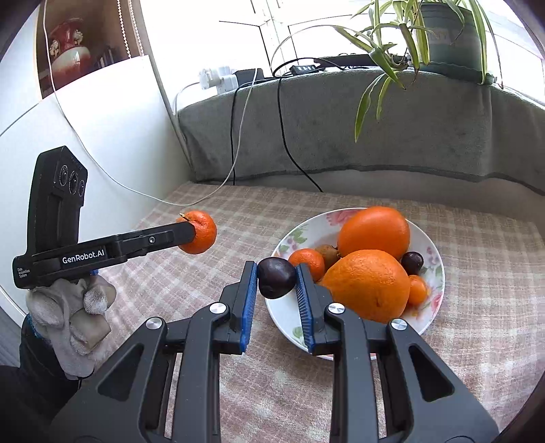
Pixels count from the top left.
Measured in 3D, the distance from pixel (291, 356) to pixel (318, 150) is 309 millimetres.
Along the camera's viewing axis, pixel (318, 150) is 345 millimetres out.
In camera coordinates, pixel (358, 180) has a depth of 341 millimetres.
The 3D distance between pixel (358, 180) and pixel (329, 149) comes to 73 millimetres.
